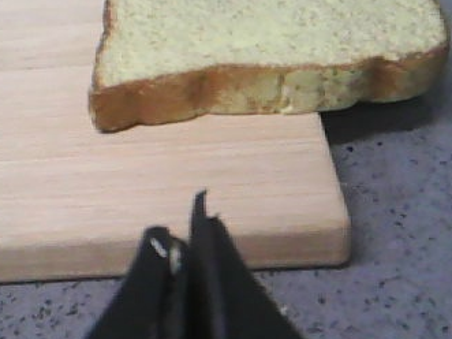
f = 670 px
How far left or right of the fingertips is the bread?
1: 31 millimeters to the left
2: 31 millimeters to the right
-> 2
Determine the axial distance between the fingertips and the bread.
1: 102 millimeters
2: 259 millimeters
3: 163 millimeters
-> 3
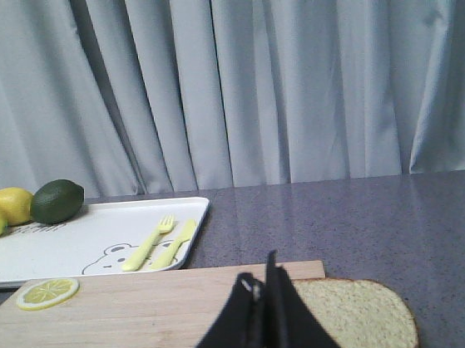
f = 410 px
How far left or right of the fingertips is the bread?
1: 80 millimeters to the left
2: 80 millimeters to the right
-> 2
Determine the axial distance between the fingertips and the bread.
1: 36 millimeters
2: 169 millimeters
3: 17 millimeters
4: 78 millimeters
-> 2
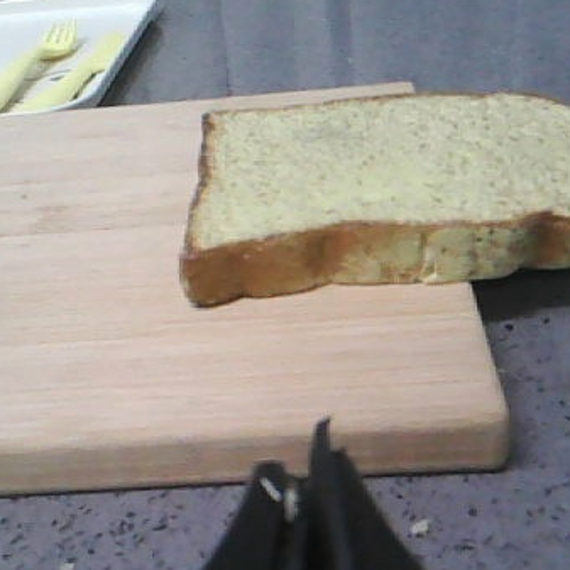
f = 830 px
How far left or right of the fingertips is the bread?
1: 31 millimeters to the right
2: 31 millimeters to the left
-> 1
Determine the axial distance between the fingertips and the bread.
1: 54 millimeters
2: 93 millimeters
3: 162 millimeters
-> 3
